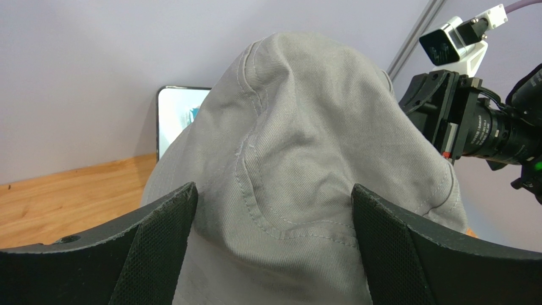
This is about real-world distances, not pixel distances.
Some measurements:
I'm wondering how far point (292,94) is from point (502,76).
Best guess: 79.2 centimeters.
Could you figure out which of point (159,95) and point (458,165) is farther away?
Point (458,165) is further.
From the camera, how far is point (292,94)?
That's 13.7 centimeters.
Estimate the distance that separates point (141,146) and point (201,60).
It's about 26.8 centimeters.
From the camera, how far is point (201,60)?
Its depth is about 57.4 centimeters.
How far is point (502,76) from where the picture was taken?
Close to 67.4 centimeters.
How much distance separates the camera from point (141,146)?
It's about 67.4 centimeters away.
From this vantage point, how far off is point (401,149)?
About 13.9 centimeters from the camera.
